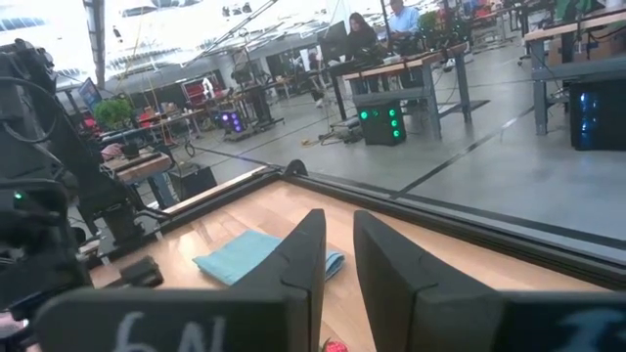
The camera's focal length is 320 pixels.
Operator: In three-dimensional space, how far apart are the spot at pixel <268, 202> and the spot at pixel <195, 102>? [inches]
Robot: 186.4 in
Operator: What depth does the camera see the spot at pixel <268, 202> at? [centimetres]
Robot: 69.2 cm
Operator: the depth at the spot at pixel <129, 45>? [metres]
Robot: 4.401 m
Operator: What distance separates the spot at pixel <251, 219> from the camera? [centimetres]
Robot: 63.7 cm
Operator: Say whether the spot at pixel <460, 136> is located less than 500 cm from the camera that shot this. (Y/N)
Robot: Y
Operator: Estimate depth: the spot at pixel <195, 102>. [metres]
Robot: 4.935 m
